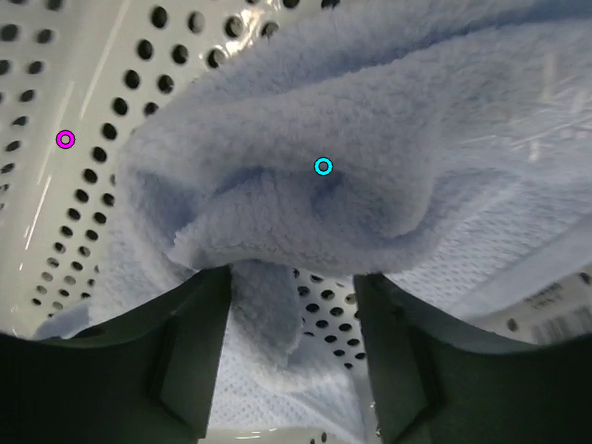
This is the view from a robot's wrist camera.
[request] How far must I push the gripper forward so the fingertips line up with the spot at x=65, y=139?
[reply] 1.4 in in the pointing direction.
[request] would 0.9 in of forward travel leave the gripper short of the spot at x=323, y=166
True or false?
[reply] False
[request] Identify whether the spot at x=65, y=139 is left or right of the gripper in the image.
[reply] From what I can see, left.
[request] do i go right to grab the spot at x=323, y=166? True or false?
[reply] True
